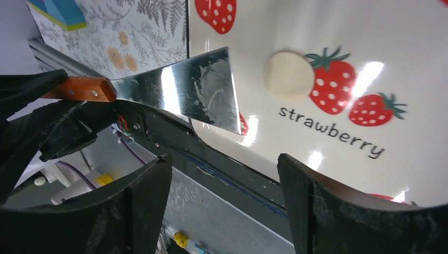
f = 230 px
Input: How far in front of the tool tip does the metal scraper located at column 187, row 88 sit along the gripper's axis, ignoring sideways offset?
A. 56mm
B. 106mm
Output: A
Input: what's the side-to-side gap from the fingers to the metal scraper located at column 187, row 88
A. right: 29mm
B. left: 29mm
Output: B
